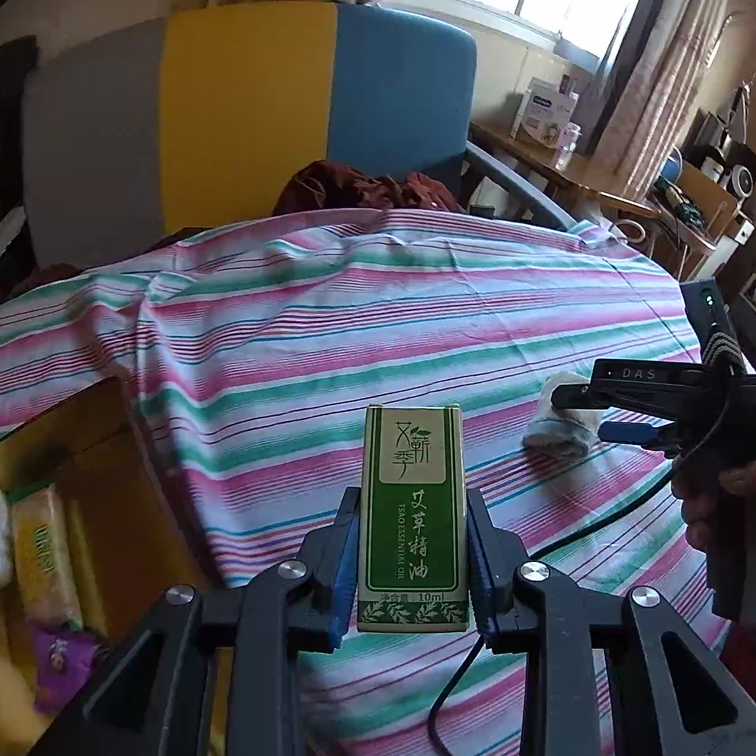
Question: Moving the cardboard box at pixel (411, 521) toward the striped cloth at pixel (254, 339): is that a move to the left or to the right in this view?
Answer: left

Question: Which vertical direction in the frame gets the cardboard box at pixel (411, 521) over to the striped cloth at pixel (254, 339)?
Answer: up

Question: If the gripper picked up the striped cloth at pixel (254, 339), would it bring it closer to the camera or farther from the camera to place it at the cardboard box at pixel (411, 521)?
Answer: closer

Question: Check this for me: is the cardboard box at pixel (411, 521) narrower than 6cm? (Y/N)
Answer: Y

